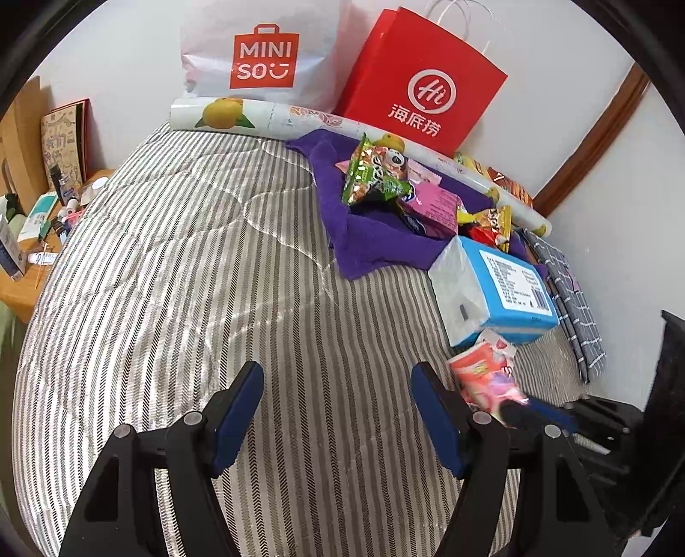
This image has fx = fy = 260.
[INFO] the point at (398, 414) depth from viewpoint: 16.6 centimeters.
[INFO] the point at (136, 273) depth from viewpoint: 15.5 centimeters.
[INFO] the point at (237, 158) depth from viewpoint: 27.2 centimeters.
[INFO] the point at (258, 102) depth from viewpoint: 27.2 centimeters.
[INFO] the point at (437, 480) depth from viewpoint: 14.6 centimeters.
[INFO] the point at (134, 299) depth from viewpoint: 14.4 centimeters.
